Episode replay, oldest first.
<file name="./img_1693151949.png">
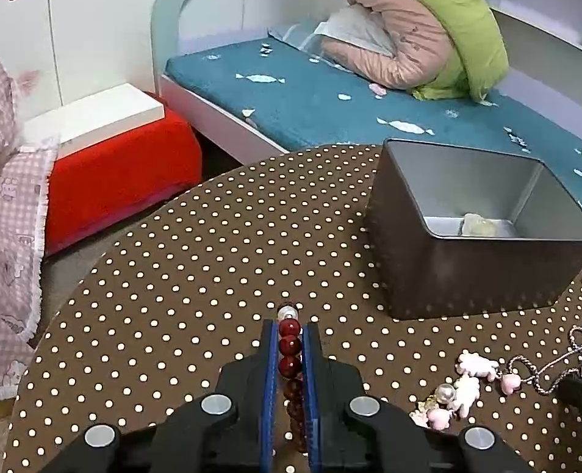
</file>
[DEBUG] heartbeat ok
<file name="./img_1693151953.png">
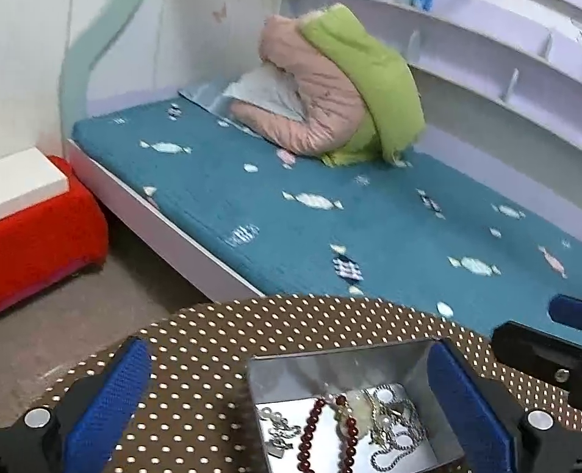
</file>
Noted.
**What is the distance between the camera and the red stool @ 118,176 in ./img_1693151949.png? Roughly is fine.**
About 1056 mm

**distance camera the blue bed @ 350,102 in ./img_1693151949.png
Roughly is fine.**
About 1103 mm

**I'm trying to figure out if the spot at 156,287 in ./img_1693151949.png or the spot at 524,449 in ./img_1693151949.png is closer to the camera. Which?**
The spot at 524,449 in ./img_1693151949.png

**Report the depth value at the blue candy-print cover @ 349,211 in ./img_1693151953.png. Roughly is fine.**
About 1071 mm

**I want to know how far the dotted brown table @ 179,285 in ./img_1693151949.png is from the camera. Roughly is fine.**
About 219 mm

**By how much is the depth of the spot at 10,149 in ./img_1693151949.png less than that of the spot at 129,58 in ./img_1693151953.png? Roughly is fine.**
422 mm

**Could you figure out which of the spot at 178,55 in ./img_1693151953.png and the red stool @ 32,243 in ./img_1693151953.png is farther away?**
The spot at 178,55 in ./img_1693151953.png

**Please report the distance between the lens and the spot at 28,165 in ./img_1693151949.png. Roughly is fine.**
About 833 mm

